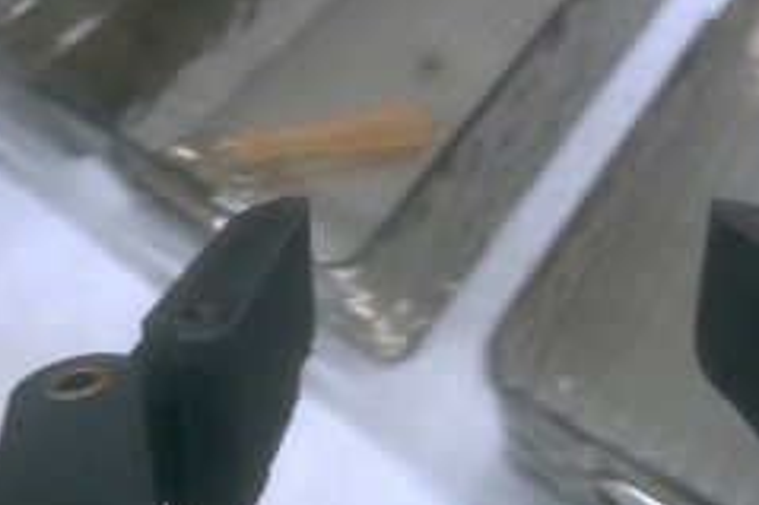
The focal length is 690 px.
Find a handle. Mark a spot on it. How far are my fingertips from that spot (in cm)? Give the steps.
Where the fingertips would meet: at (497, 250), depth ≈ 11.2 cm
Handle: at (385, 128), depth ≈ 28.5 cm
Ahead = object depth − fingertip depth = 28.5 − 11.2 = 17.3 cm
Right of the fingertips ≈ -3.2 cm
Down from the fingertips ≈ -3.7 cm
Total distance = √(ahead² + right² + down²) = √(17.3² + (-3.2)² + (-3.7)²) = 18.0 cm
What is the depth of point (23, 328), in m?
0.269
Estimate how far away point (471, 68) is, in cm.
32.1
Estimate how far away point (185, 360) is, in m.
0.065
